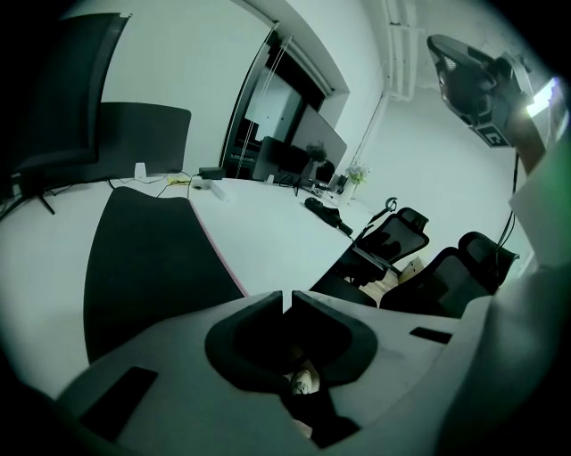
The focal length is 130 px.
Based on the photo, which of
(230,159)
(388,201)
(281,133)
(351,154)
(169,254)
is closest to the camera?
(169,254)

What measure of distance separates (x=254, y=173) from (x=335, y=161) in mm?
718

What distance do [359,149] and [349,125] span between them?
885 mm

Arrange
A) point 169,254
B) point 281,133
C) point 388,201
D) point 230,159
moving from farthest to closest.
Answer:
point 388,201
point 281,133
point 230,159
point 169,254

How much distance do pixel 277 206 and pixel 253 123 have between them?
802 millimetres

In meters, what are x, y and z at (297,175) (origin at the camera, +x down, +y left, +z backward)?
(-0.337, -0.081, -0.829)

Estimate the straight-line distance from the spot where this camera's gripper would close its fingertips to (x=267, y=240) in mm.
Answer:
243

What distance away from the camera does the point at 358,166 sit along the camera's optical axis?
85.4 centimetres

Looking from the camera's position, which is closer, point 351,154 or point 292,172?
point 292,172

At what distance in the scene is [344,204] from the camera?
3.452ft

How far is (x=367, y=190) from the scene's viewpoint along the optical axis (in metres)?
2.317

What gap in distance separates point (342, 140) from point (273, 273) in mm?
1096

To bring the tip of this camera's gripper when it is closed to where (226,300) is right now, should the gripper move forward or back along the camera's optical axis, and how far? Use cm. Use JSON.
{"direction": "forward", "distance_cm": 6.9}

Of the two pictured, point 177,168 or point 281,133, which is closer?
point 177,168

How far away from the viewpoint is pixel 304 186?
1.065 m

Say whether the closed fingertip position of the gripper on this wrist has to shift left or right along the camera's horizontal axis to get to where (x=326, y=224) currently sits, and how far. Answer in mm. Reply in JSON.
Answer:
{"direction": "right", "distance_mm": 182}

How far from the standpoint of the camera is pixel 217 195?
0.443 meters

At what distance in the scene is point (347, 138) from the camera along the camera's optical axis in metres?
1.446

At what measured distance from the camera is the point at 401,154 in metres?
1.791

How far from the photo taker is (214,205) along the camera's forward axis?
0.390 meters

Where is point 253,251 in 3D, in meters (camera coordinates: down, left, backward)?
(0.053, 0.070, -0.296)

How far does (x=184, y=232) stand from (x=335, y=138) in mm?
1036

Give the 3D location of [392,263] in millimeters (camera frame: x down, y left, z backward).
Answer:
(316, -966, -1010)

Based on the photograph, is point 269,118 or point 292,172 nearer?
point 292,172

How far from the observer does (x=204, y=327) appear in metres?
0.050

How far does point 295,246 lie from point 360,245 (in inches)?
51.12

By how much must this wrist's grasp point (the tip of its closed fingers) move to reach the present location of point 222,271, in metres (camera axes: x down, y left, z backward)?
(0.022, 0.117, -0.109)
